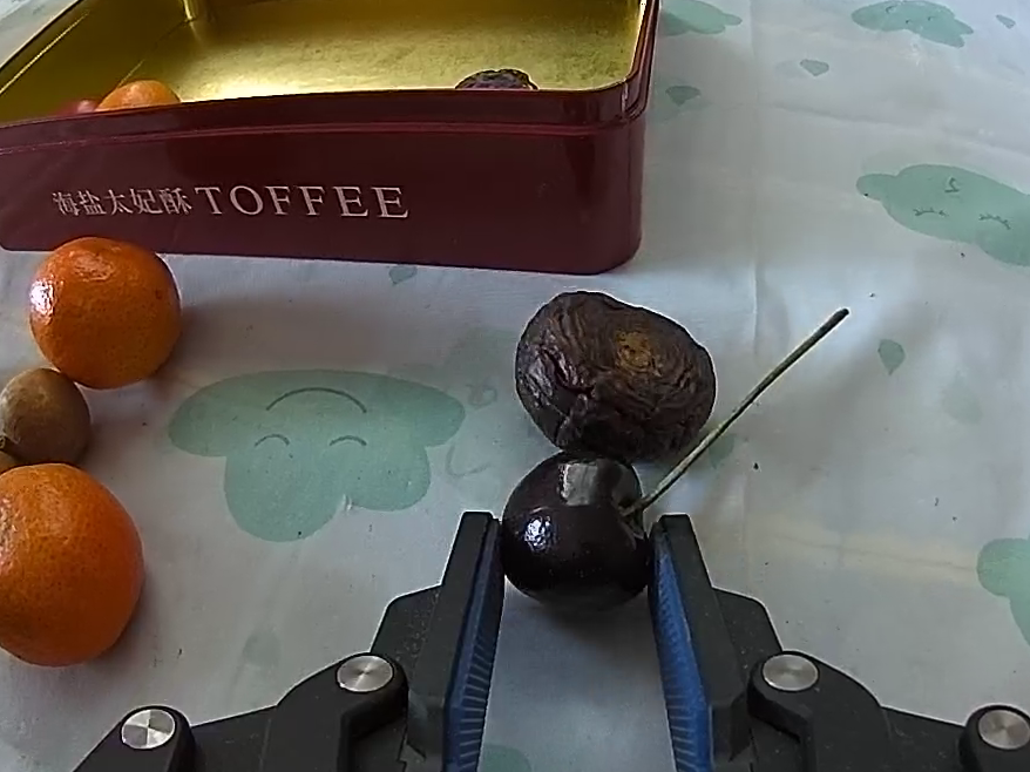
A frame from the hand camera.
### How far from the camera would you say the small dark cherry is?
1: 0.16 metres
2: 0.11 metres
2: 0.11 metres

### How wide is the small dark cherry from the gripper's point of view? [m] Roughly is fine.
0.02 metres

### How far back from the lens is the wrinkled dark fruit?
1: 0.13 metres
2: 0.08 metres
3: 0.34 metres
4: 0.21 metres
1: 0.13 metres

